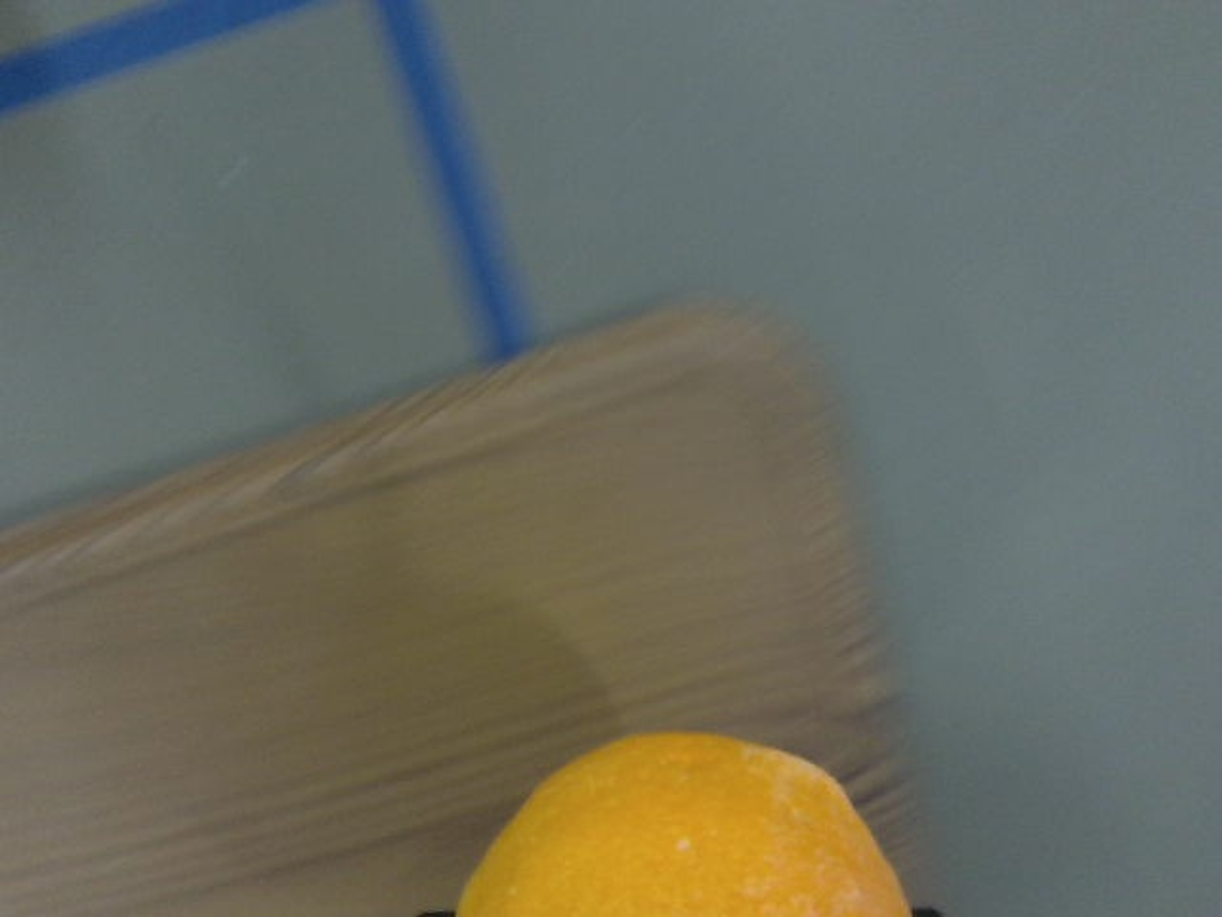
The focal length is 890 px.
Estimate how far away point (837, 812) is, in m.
0.150
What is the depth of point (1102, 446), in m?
0.211
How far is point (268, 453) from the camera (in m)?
0.184
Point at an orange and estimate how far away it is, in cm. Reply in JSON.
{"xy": [686, 831], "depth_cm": 13.1}
